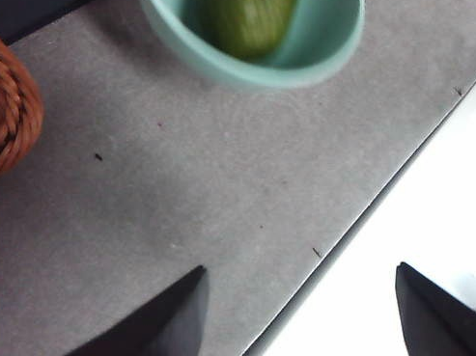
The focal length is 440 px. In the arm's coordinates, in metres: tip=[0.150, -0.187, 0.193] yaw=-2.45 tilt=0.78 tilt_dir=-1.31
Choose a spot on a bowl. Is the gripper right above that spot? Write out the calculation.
Bowl: pixel (321, 41)
Where the gripper would land: (202, 304)
Error right in the image ≈ 0.050 m
Error up in the image ≈ 0.155 m
Image right, in the arm's axes = (cos(yaw), sin(yaw)) = (cos(-2.45), sin(-2.45)) = (-0.770, -0.638)
Image up, in the arm's axes = (-sin(yaw), cos(yaw)) = (0.638, -0.770)
Move = error right × image right + error up × image up = 0.050 × (-0.770, -0.638) + 0.155 × (0.638, -0.770) = (0.060, -0.151) m
New position = tip + move = (0.150, -0.187) + (0.060, -0.151) = (0.210, -0.338) m
Length of the move = √(0.060² + (-0.151)²) = 0.162 m
Lined up (within 0.02 m)? 0.162 ≥ 0.02, so no
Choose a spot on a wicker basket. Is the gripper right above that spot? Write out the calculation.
Wicker basket: pixel (14, 100)
Where the gripper would land: (202, 304)
Error right in the image ≈ -0.103 m
Error up in the image ≈ 0.087 m
Image right, in the arm's axes = (cos(yaw), sin(yaw)) = (cos(-2.45), sin(-2.45)) = (-0.770, -0.638)
Image up, in the arm's axes = (-sin(yaw), cos(yaw)) = (0.638, -0.770)
Move = error right × image right + error up × image up = -0.103 × (-0.770, -0.638) + 0.087 × (0.638, -0.770) = (0.135, -0.001) m
New position = tip + move = (0.150, -0.187) + (0.135, -0.001) = (0.285, -0.188) m
Length of the move = √(0.135² + (-0.001)²) = 0.135 m
Lined up (within 0.02 m)? 0.135 ≥ 0.02, so no
